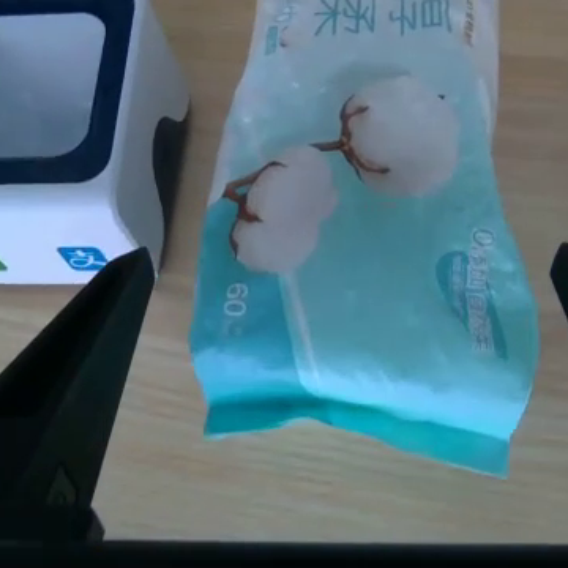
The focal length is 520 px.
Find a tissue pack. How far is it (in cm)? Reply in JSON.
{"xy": [366, 355], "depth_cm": 15.4}
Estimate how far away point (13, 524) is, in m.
0.063
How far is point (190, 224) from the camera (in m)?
0.243
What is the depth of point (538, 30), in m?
0.277
